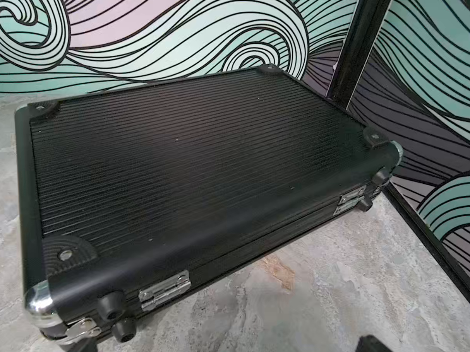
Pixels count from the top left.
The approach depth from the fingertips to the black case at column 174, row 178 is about 12cm.
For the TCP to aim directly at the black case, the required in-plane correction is 4cm to the left and 2cm up.
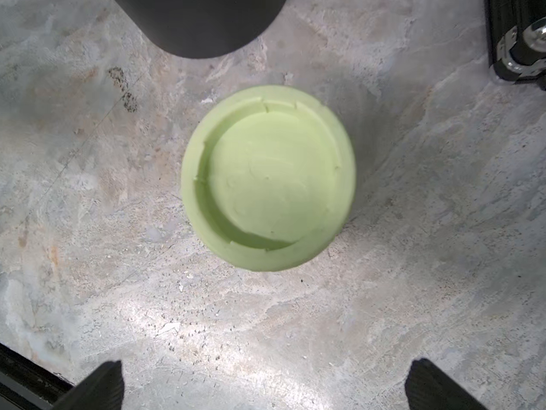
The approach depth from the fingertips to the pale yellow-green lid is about 7cm.
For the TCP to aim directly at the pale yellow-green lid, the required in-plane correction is 0cm to the right and 5cm up.
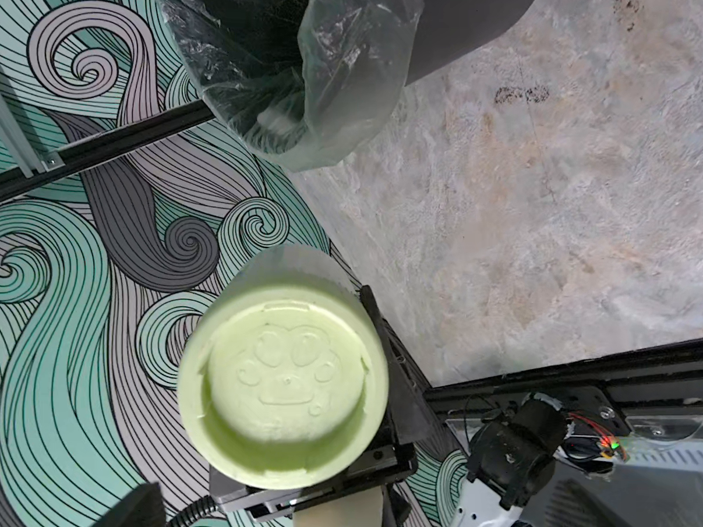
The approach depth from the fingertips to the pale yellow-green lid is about 6cm.
